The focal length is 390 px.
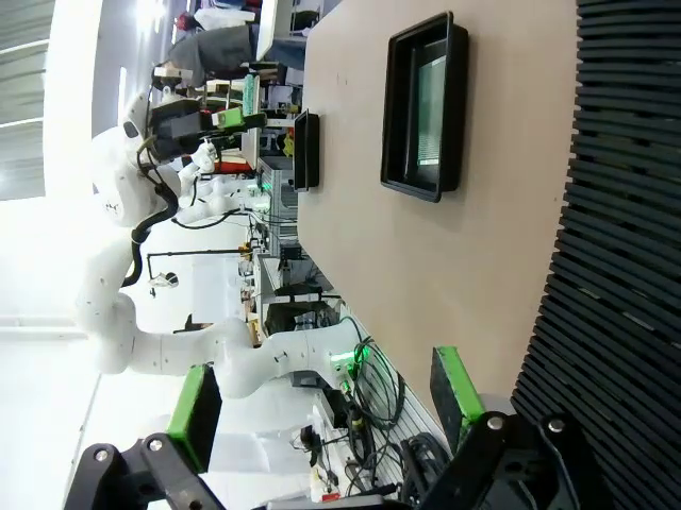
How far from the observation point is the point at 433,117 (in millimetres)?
396

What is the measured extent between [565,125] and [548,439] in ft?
0.76

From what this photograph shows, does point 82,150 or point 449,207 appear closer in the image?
point 449,207

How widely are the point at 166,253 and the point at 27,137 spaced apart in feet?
8.00

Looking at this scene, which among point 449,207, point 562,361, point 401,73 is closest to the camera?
point 562,361

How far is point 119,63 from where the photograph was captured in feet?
12.71

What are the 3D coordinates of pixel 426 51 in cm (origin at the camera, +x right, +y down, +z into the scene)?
(9.7, -24.7, 39.7)

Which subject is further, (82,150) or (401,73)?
(82,150)

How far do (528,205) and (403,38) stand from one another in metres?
0.26

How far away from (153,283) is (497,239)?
9.441ft

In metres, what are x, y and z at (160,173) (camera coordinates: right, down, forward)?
(-0.316, -0.154, 0.606)

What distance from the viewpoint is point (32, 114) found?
116.41 inches

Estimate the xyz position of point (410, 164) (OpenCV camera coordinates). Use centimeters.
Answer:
(8.2, -12.0, 45.4)

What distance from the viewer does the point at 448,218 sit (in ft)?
1.28

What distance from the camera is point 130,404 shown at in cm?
312.9

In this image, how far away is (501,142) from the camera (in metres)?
0.30

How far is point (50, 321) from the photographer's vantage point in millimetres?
3797

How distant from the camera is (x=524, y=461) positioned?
87 millimetres

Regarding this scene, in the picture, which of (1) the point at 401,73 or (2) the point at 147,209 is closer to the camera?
(1) the point at 401,73

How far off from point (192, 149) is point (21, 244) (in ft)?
14.76

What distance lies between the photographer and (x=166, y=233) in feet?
9.51

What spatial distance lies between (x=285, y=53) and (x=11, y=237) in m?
3.79

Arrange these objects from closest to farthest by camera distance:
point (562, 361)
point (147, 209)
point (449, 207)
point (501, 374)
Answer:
point (562, 361), point (501, 374), point (449, 207), point (147, 209)
